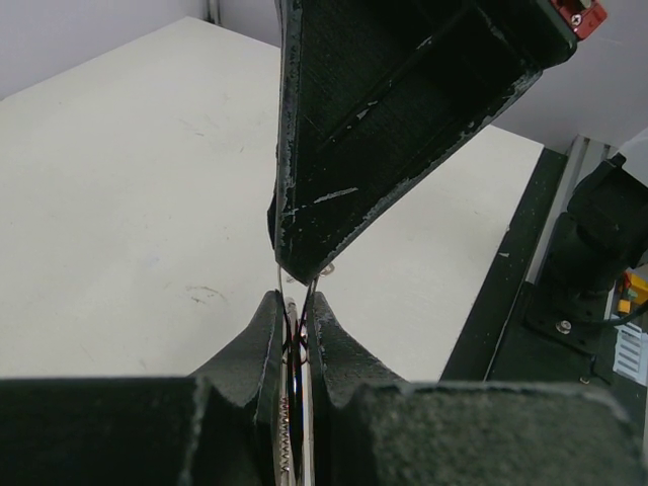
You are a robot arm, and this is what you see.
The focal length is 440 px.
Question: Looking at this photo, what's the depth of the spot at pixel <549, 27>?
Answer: 0.098 m

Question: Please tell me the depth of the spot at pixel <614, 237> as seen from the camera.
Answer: 0.393 m

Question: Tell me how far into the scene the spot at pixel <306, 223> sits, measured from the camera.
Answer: 0.124 m

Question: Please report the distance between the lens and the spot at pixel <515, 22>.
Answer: 0.102 m

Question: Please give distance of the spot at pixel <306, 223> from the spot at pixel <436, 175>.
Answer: 0.501 m

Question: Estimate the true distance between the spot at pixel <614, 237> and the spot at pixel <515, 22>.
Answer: 0.362 m

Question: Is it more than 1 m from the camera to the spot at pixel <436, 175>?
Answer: no

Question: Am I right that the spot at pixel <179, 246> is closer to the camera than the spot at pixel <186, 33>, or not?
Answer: yes

